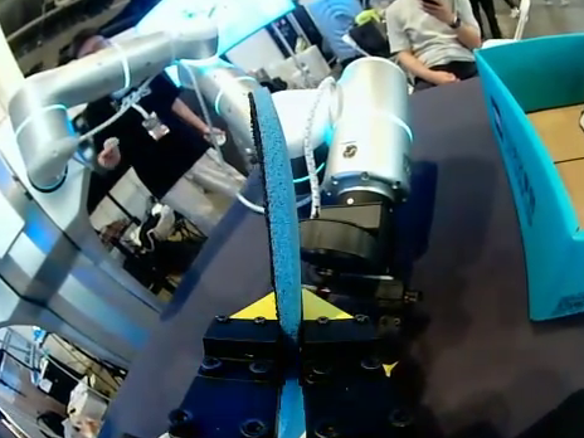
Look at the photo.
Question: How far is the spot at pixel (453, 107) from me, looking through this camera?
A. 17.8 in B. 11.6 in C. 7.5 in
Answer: A

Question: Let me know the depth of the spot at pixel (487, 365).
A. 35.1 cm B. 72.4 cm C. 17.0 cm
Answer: C

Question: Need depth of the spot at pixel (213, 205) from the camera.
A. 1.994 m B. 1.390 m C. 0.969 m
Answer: B

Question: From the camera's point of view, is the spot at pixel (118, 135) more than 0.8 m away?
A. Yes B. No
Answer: A

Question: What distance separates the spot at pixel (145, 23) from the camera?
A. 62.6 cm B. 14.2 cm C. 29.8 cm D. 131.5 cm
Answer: D

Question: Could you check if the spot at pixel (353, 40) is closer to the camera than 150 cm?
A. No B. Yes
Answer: A

